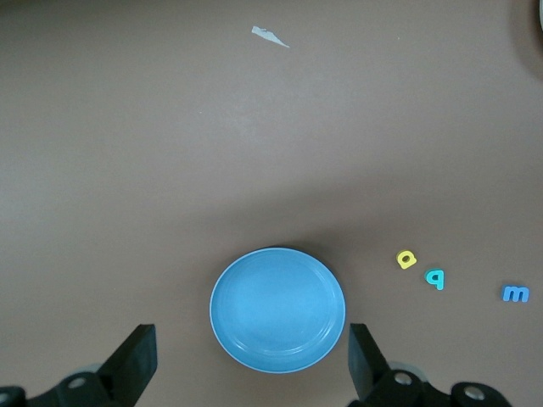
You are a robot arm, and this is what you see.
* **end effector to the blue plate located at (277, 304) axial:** 0.322m.
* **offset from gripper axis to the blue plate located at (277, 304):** Right by 0.015m, then down by 0.114m.
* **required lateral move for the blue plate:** Right.
